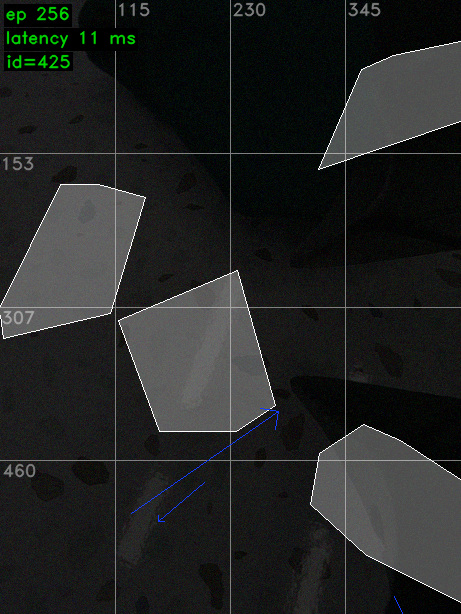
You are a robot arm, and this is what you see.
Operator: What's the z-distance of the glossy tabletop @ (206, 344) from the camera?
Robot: 22.3 cm.
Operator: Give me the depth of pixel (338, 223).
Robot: 9.5 cm.
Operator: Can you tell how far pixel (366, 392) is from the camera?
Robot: 11.6 cm.
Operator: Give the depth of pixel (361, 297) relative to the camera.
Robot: 23.6 cm.
